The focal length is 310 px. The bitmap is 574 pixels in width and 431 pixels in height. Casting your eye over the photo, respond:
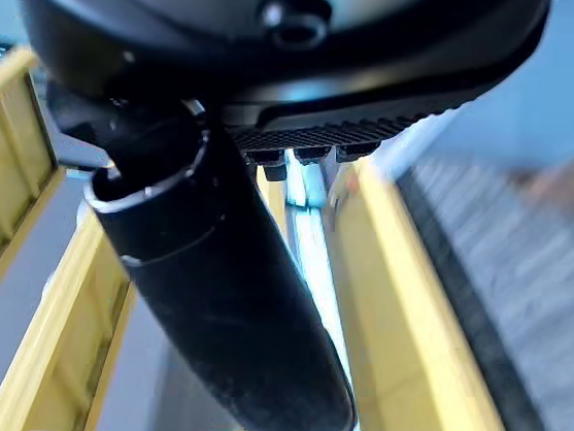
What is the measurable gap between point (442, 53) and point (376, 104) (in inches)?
0.52

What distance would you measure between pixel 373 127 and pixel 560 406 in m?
0.849

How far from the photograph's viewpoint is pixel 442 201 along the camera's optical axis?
1015 millimetres

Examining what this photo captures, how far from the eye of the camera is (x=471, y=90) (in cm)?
6.1

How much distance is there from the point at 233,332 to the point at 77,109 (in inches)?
2.18

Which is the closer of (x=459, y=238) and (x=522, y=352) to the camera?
(x=522, y=352)

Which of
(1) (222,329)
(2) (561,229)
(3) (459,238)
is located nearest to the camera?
(1) (222,329)

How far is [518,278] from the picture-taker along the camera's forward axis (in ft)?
2.401

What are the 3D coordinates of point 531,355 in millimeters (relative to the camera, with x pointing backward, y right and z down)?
(-675, 539, 309)

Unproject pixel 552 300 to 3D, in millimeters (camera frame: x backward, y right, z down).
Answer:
(-651, 562, 180)

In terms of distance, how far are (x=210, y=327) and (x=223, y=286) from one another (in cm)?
1.2

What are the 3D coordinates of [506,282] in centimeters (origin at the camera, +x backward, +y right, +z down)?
(-76.2, 54.2, 16.4)

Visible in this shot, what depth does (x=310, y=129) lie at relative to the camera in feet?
0.238

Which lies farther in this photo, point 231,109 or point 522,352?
point 522,352

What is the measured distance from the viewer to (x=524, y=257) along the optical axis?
28.69 inches

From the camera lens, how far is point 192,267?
64 millimetres

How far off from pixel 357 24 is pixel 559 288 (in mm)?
834

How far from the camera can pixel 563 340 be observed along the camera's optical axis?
62.0cm

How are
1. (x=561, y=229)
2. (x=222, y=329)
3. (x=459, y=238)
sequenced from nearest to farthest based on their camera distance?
(x=222, y=329), (x=561, y=229), (x=459, y=238)

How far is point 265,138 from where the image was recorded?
0.250 ft

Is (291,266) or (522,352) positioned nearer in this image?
(291,266)

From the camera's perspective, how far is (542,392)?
0.633m

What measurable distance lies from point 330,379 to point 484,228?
926 millimetres
